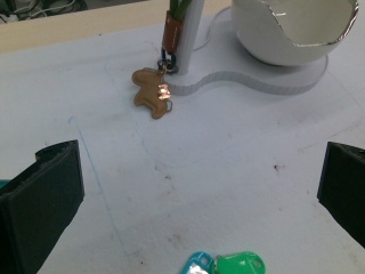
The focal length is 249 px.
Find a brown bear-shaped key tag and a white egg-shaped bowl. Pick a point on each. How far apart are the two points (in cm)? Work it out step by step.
Brown bear-shaped key tag: pixel (152, 93), depth: about 27.0 cm
White egg-shaped bowl: pixel (295, 25), depth: about 31.6 cm
Gap across the image: about 20.2 cm
Depth gap = 31.6 - 27.0 = 4.6 cm
Total distance = sqrt(gap across the image^2 + depth gap^2) = sqrt(20.2^2 + 4.6^2) = 20.7 cm
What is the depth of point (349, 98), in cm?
32.5
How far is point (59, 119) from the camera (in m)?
0.25
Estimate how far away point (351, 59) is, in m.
0.37
